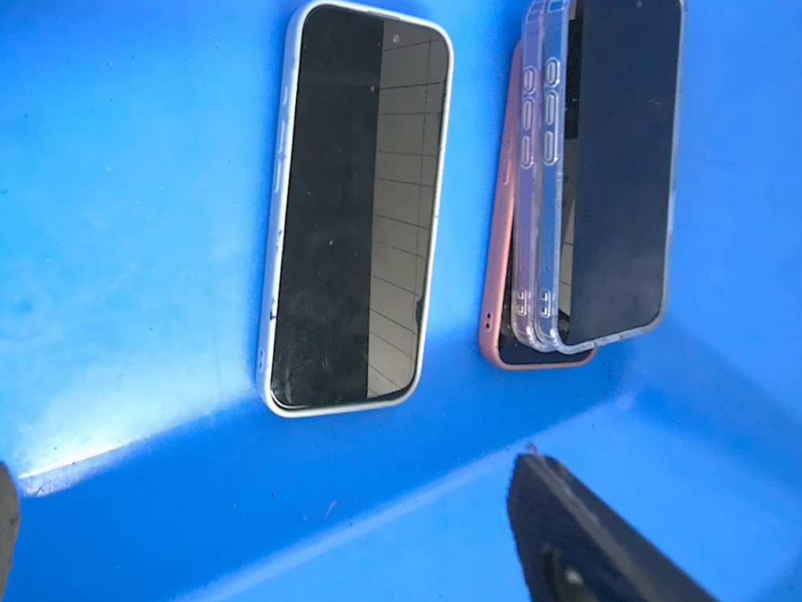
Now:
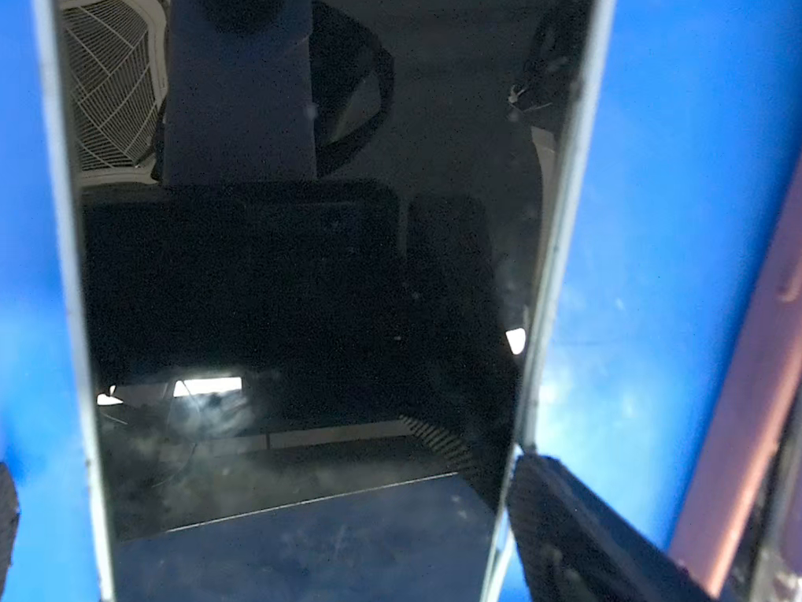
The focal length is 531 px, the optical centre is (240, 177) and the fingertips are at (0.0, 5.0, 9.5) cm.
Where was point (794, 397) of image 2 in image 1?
[511, 229]
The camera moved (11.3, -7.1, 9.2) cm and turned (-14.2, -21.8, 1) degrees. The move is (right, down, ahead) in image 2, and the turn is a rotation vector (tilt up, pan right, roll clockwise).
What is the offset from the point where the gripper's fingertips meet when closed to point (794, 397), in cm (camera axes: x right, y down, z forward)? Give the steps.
Same point in image 1: (511, 229)
Lens distortion: small
With the camera's turn undone = (511, 229) rotated by (14.2, 21.8, -1) degrees = (852, 81)
Disparity in y = 81 - 397 = -316 px
Pixels from centre = 81 - 177 = -96 px
Depth = (focal length · move down - pixels from centre · move ahead) / disparity = (531 · (-7.1) - (-96) · 9.2) / (-316) = (-3770.1 - (-883.2)) / (-316) = -2886.9 / (-316) = 9.1 cm
Right of the camera ≈ 9.5 cm
Down from the camera ≈ 3.6 cm
From the fingertips = (right, down, depth) - fingertips = (9.5, 3.6, 9.1) - (0.0, 5.0, 9.5) = (9.5, -1.4, -0.4) cm
If I closed now, would that point be between the fingertips? no
